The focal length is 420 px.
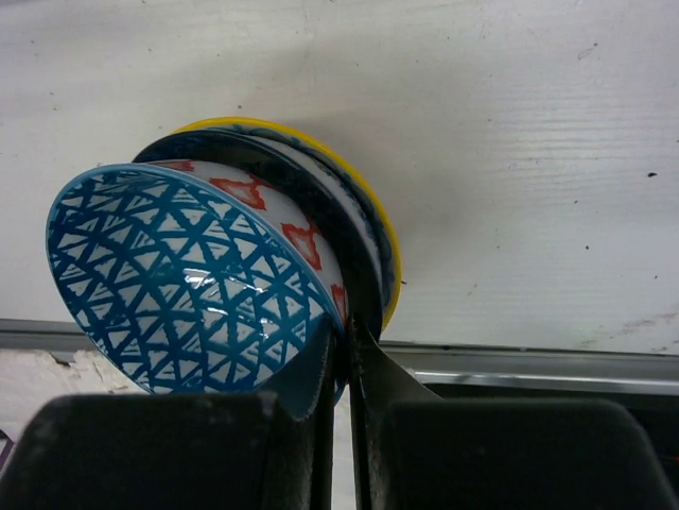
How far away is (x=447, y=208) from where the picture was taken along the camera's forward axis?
0.663ft

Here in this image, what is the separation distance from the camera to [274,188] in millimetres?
134

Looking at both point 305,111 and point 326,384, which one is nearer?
point 326,384

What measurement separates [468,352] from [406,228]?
8.5 centimetres

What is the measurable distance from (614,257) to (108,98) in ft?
0.86

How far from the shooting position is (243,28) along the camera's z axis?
0.595 feet

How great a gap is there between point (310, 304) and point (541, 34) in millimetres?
141

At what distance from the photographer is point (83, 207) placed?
0.14 m

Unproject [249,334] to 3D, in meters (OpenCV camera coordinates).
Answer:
(-0.044, 0.033, 0.188)

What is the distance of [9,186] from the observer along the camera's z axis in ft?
0.83

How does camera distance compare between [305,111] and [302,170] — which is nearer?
[302,170]

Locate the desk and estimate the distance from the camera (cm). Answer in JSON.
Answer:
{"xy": [509, 159], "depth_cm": 18.5}

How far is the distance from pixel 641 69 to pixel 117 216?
20.7 centimetres

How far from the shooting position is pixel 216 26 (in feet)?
0.60

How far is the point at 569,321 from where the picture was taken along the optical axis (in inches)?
8.56

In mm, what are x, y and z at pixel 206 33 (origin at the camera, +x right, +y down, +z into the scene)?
(-64, -102, 186)

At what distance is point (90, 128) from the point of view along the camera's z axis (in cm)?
22.1

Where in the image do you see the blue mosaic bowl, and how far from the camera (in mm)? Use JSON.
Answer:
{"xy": [190, 287], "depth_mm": 184}
